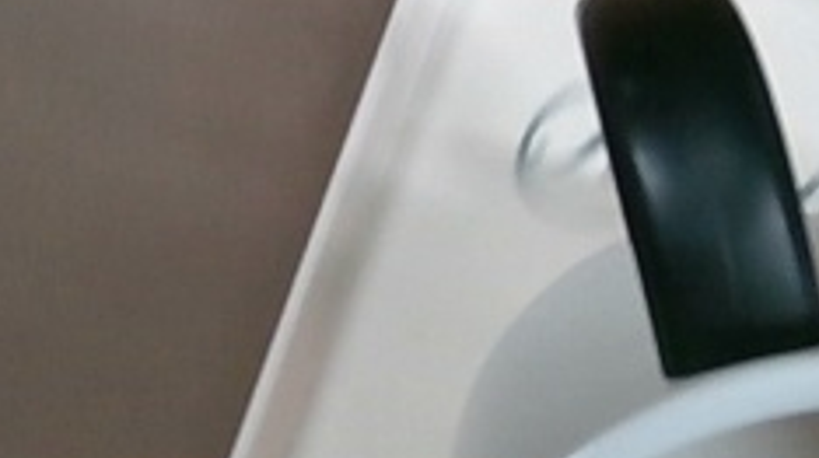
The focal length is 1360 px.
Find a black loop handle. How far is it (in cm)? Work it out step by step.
Location: (701, 169)
Edge pixels: (619, 188), (785, 146)
Size in pixels = √((785 - 619)² + (188 - 146)²) = 171 px
Actual size ≈ 1.4 cm
Depth = focal length · actual size / size in pixels = 1360 · 1.4 / 171 = 11.1 cm
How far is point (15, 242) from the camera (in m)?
0.261
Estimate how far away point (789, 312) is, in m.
0.112
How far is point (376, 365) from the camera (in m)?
0.257
